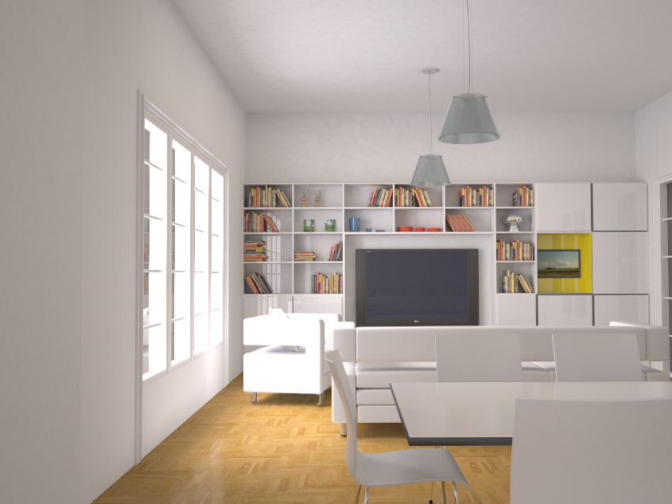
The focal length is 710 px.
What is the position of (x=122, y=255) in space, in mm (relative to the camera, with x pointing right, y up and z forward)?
(-1353, -20, 4500)

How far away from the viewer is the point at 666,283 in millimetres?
8800

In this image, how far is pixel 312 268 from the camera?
31.5 ft

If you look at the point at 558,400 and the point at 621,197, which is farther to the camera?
the point at 621,197

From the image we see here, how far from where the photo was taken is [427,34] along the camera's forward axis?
6.56m

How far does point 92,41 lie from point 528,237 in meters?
6.89

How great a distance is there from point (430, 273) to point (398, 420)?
4241 mm

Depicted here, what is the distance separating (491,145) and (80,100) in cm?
719

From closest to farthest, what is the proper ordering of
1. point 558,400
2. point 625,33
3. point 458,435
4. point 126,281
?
point 558,400 → point 458,435 → point 126,281 → point 625,33

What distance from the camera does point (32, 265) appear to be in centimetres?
285

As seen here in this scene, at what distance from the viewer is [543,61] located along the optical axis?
24.2 ft

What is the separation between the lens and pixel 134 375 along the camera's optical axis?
4.74 metres

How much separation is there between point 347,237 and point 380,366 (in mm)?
4063

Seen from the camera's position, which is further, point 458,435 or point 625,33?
point 625,33

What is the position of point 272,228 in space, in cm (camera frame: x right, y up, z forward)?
(-84, 31, 939)

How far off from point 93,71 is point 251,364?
3604mm

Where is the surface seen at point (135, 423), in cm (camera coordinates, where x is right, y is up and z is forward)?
(-134, -114, 475)

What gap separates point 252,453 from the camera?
5021 millimetres

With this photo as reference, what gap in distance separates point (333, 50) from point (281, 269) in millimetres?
3482

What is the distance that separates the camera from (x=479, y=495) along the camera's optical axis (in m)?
4.01

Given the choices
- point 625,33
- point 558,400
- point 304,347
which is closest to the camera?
point 558,400

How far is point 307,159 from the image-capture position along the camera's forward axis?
31.9 ft

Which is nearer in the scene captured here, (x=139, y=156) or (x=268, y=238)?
(x=139, y=156)
